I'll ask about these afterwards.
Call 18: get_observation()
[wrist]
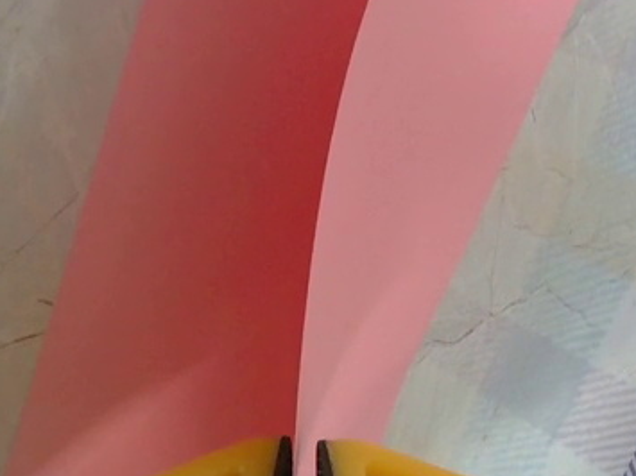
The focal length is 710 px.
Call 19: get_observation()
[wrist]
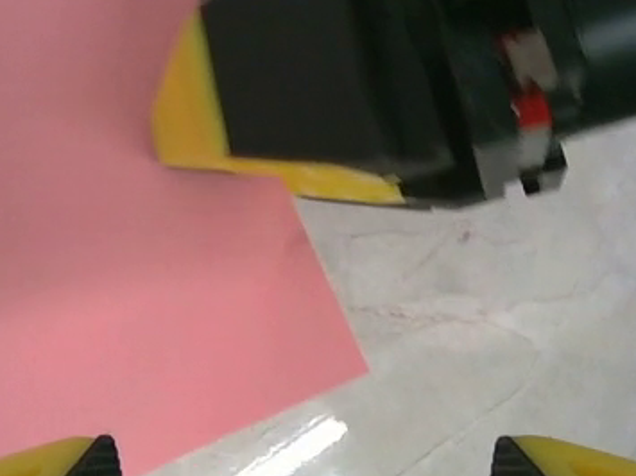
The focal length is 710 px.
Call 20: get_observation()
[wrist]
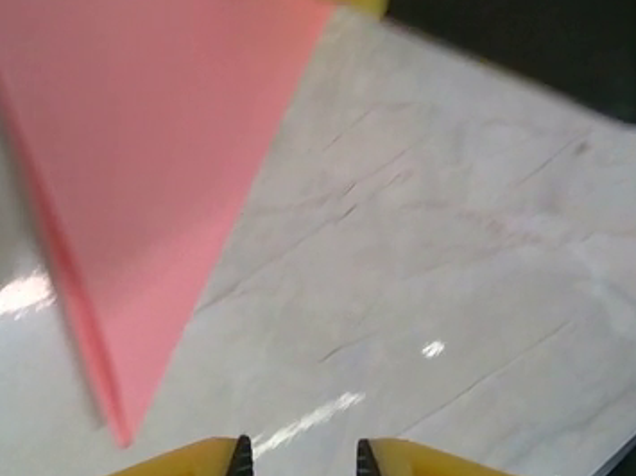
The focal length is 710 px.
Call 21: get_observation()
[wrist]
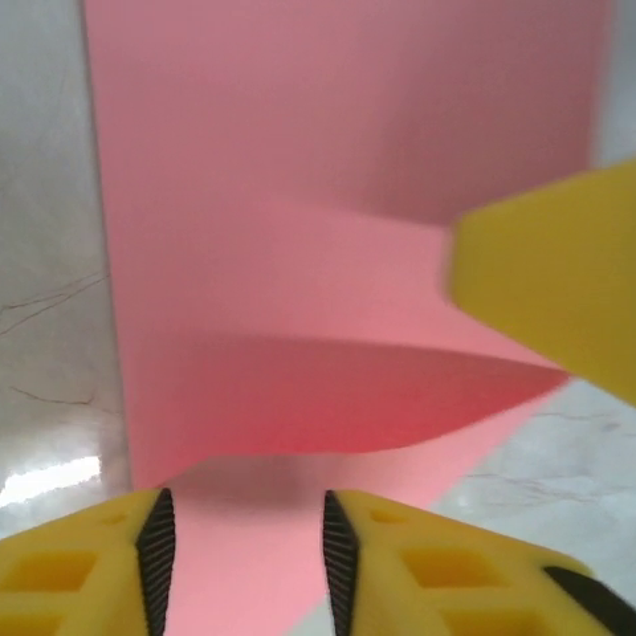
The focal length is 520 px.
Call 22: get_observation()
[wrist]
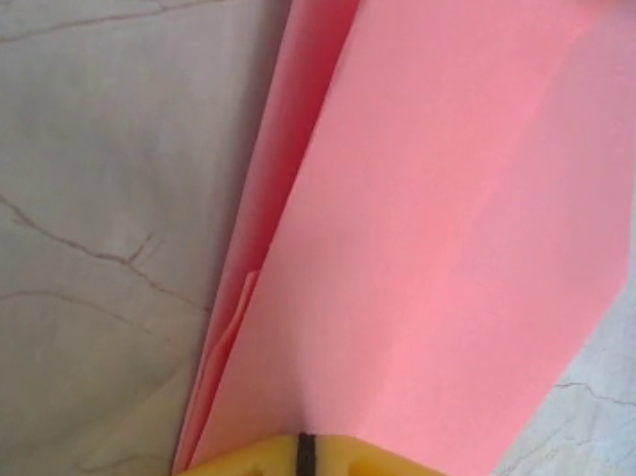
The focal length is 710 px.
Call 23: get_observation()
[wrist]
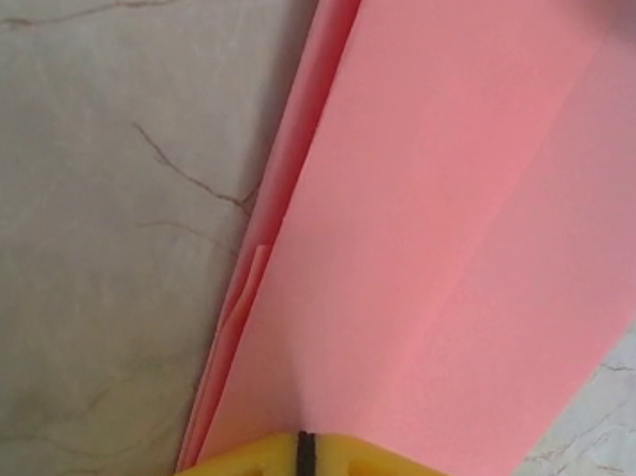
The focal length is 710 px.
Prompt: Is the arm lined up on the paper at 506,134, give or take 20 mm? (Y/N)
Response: N

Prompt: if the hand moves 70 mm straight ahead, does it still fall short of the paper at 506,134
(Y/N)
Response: N

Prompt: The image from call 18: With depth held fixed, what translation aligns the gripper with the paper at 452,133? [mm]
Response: 30 mm right / 25 mm up

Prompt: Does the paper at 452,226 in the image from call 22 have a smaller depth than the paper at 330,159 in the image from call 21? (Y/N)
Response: Y

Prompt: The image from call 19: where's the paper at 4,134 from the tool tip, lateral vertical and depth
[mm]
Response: 81 mm left / 6 mm up / 115 mm forward

